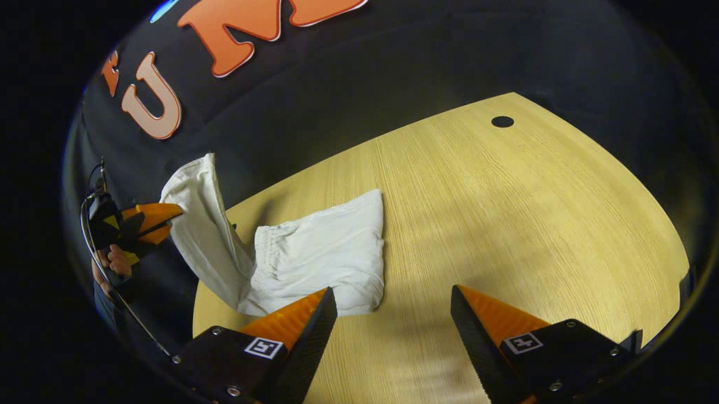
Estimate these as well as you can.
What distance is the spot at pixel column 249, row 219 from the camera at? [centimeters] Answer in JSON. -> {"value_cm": 61.2}
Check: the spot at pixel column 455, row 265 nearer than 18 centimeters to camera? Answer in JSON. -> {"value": false}
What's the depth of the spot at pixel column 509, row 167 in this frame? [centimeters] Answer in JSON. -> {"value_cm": 33.0}
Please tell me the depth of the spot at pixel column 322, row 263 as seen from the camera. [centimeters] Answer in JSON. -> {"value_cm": 36.8}
